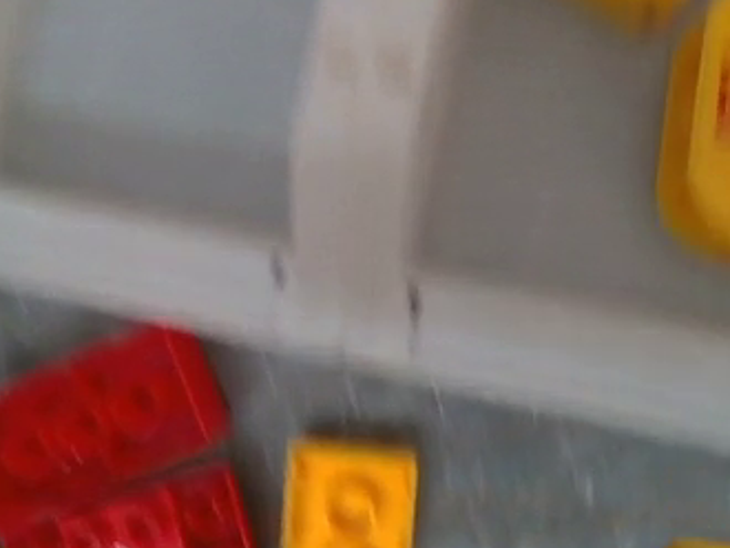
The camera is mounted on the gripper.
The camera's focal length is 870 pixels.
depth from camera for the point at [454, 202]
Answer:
22.3 centimeters
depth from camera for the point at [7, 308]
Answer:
24.0 centimeters
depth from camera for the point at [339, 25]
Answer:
15.0 centimeters
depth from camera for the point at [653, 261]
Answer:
21.7 centimeters
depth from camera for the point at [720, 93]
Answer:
18.4 centimeters
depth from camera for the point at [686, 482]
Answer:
21.6 centimeters
